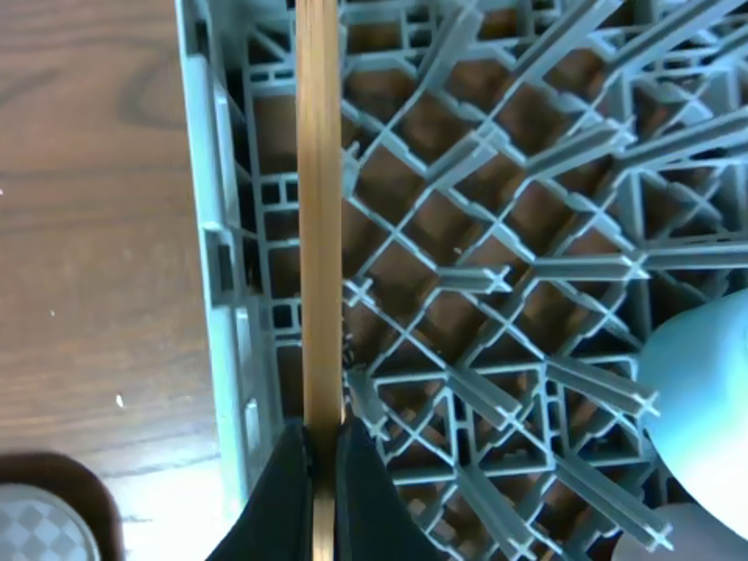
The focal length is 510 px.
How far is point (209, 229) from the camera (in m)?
0.20
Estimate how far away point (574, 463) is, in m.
0.27
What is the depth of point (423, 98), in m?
0.28
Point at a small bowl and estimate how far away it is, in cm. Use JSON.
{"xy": [740, 407], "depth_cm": 18.9}
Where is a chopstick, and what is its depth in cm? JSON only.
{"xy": [318, 203], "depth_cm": 8.7}
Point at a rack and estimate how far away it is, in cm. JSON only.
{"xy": [469, 234], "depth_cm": 28.3}
